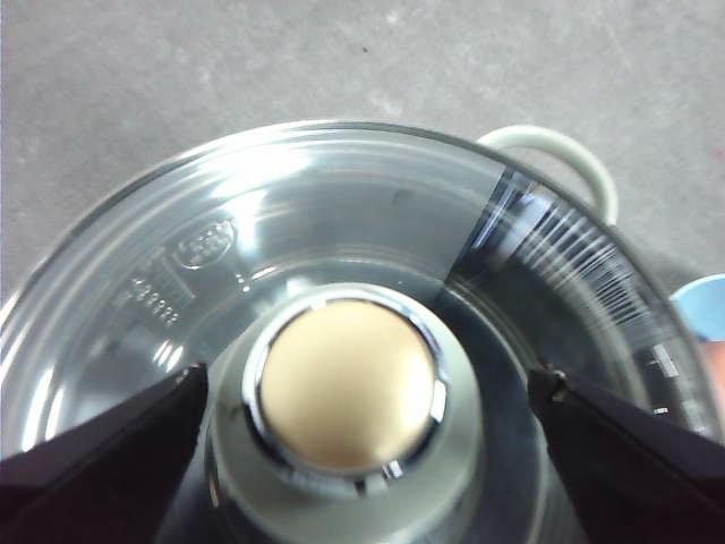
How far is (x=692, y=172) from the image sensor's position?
37.4 centimetres

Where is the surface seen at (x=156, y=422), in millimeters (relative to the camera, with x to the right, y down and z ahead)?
(-42, 29, 102)

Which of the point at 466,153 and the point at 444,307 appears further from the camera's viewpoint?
the point at 444,307

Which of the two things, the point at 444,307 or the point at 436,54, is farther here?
the point at 436,54

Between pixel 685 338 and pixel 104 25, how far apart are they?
0.443m

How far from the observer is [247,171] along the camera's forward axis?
208mm

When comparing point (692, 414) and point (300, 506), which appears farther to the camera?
point (692, 414)

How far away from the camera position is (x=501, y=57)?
0.407m

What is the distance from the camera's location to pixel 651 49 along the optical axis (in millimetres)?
415

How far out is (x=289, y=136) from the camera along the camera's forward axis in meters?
0.207

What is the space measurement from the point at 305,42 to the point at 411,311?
33.8cm

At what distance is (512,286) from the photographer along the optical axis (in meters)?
0.230

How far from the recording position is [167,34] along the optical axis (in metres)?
0.401

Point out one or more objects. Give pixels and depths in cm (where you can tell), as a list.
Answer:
- glass [210, 243]
- knob [352, 384]: 12.1 cm

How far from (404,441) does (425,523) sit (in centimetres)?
2.8

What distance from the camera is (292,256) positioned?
0.774 feet

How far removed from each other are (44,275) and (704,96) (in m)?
0.453

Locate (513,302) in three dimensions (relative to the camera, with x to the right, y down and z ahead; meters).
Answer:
(0.065, 0.013, 0.235)
